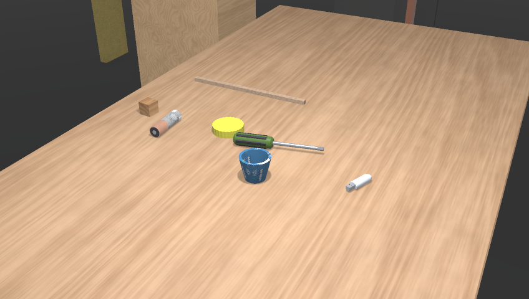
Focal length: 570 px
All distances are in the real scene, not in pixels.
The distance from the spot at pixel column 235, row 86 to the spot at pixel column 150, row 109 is 19 cm.
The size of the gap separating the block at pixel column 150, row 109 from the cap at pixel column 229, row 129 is 12 cm.
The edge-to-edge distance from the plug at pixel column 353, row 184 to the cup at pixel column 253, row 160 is 12 cm.
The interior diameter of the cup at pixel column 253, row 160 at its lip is 4 cm.
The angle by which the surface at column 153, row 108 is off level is 90°.
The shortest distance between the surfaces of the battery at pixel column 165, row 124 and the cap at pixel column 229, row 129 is 6 cm.
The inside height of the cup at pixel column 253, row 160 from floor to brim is 3 cm.
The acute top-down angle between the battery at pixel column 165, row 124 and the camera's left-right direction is 66°.
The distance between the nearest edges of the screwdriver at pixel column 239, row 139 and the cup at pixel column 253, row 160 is 6 cm.
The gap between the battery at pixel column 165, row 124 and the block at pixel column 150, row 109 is 4 cm.
